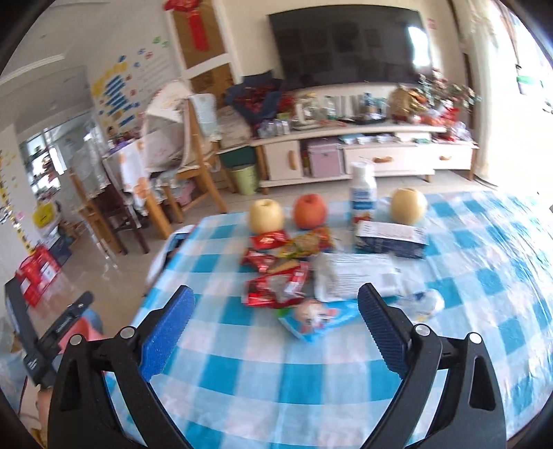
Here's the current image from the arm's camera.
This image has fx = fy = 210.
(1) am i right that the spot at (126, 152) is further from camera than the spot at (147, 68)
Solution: No.
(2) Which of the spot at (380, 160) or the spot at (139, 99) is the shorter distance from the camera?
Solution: The spot at (380, 160).
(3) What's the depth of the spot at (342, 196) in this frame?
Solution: 1.40 meters.
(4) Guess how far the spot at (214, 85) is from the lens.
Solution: 1.44 meters.
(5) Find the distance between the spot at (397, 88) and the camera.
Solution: 1.19 meters.
